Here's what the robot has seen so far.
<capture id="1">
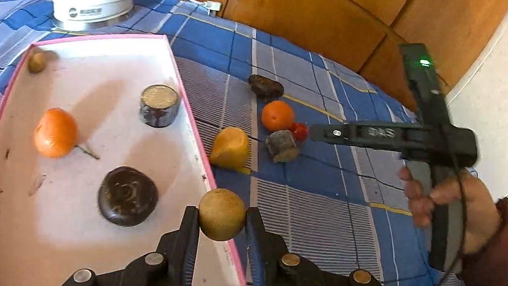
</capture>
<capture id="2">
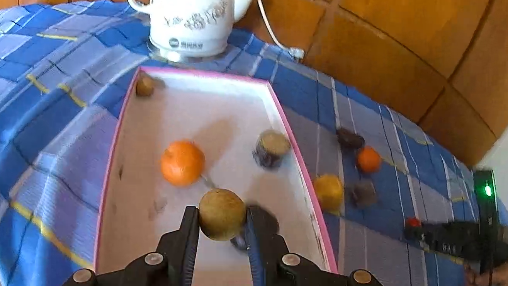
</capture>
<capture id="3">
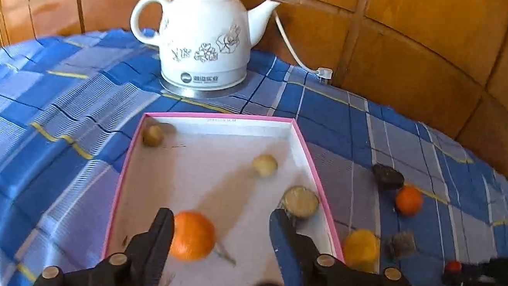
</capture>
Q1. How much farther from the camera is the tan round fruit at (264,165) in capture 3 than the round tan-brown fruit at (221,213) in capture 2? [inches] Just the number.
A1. 5.8

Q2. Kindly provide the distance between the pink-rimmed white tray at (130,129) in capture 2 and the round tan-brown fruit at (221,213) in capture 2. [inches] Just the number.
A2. 7.4

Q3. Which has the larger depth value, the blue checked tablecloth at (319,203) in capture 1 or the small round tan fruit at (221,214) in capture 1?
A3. blue checked tablecloth

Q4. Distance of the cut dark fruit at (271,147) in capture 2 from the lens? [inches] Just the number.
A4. 9.9

